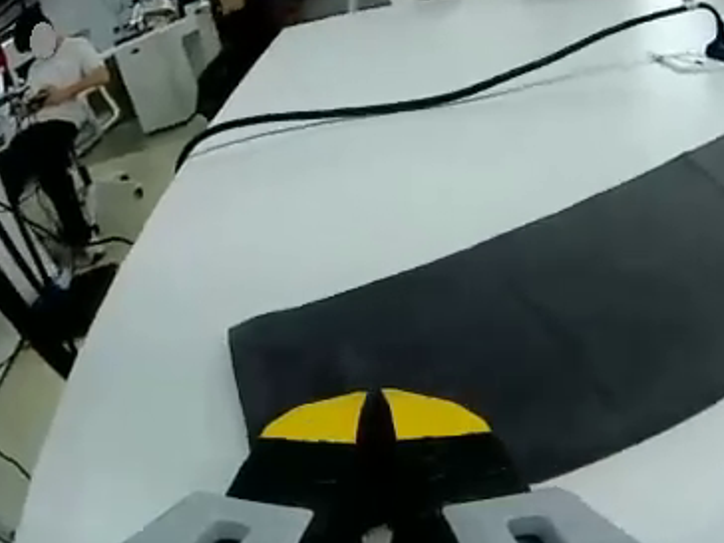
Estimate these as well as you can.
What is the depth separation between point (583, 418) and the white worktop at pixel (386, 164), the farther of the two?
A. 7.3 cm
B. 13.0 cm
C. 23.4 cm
B.
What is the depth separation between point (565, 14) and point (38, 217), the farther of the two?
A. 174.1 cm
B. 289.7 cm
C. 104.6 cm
C.
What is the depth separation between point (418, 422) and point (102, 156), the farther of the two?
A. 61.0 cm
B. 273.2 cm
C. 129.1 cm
B.
